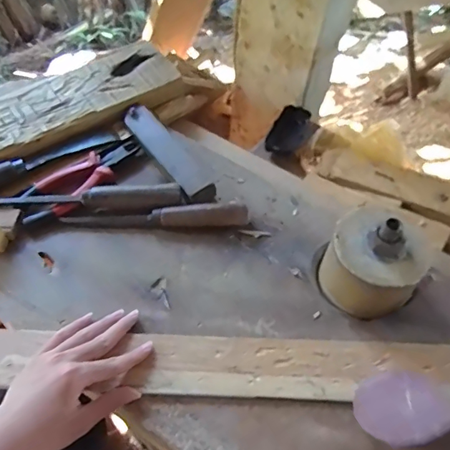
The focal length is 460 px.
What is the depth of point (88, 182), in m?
0.618
